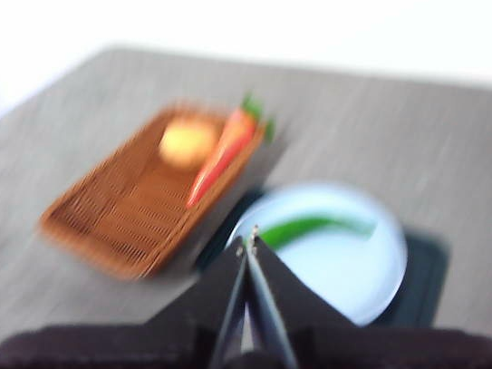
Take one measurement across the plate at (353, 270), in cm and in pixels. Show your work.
Actual span: about 19.0 cm
Opposite edges: (263, 197), (400, 284)
Apparent span = sqrt((400 - 263)^2 + (284 - 197)^2) = 162 px
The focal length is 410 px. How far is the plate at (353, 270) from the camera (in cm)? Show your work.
Depth = focal length * actual span / apparent span = 410 * 19.0 / 162 = 48.1 cm
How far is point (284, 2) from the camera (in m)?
0.747
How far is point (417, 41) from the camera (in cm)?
68.9
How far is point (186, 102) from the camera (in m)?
0.775
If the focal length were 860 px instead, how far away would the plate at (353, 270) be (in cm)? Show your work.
Depth = focal length * actual span / apparent span = 860 * 19.0 / 162 = 100.9 cm
